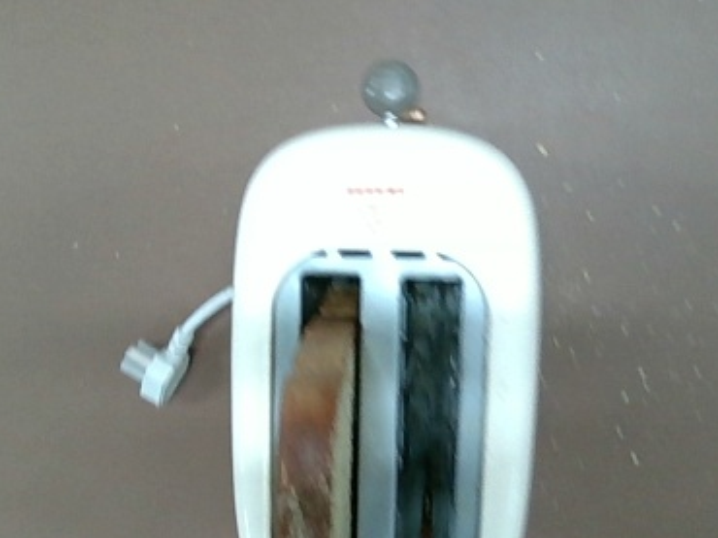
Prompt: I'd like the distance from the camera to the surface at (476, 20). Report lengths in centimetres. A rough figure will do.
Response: 44 cm

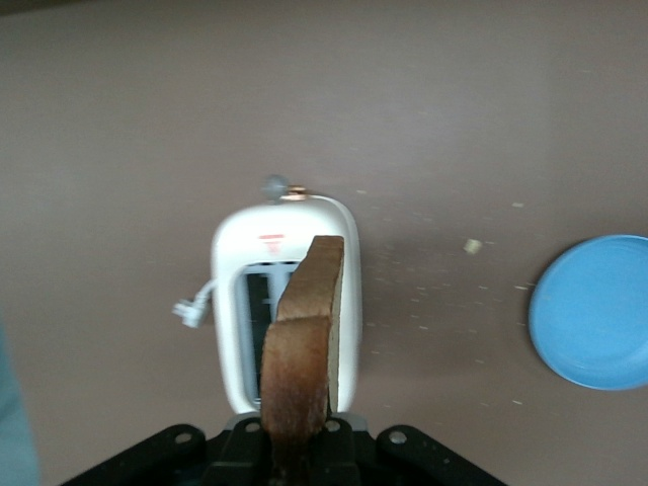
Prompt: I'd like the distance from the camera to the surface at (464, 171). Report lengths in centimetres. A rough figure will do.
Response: 48 cm

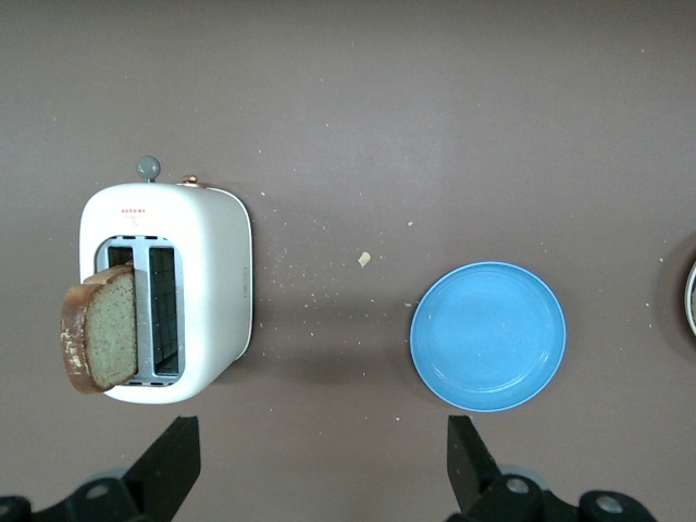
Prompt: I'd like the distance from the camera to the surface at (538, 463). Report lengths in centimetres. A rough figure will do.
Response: 58 cm

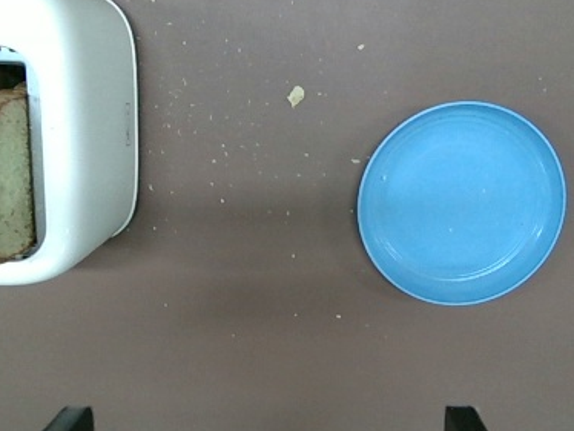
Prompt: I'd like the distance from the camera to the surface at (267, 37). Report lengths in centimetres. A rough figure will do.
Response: 54 cm

